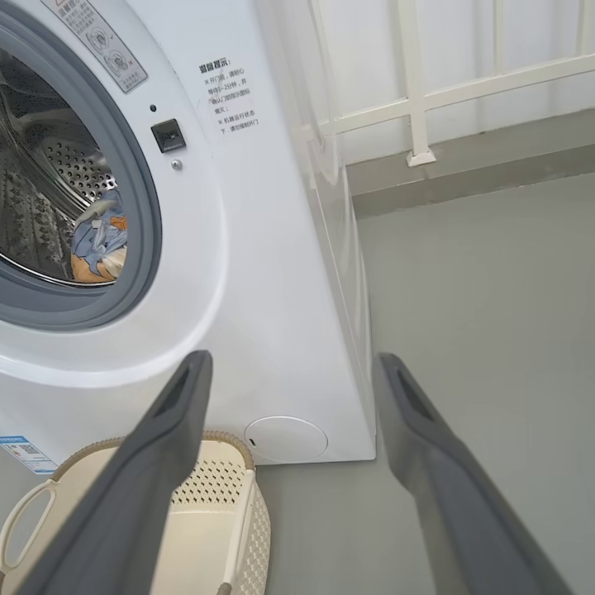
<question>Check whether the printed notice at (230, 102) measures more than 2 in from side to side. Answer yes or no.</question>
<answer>No.</answer>
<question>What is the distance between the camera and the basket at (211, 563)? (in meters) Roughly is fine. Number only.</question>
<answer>0.47</answer>
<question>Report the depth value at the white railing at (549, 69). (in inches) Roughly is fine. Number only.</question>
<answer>37</answer>
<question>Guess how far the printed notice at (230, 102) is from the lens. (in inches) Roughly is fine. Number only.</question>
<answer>11</answer>
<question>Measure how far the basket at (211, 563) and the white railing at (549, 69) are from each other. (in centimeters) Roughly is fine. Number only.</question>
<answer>120</answer>
